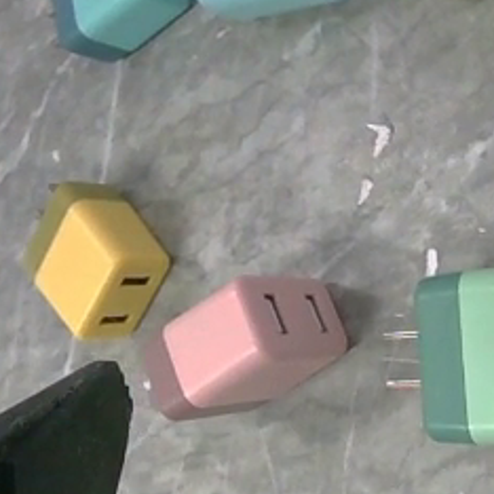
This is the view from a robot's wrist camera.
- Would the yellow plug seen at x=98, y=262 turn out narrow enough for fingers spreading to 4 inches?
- Yep.
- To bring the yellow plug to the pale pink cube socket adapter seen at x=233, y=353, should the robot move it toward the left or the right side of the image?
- Right.
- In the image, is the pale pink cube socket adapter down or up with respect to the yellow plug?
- Down.
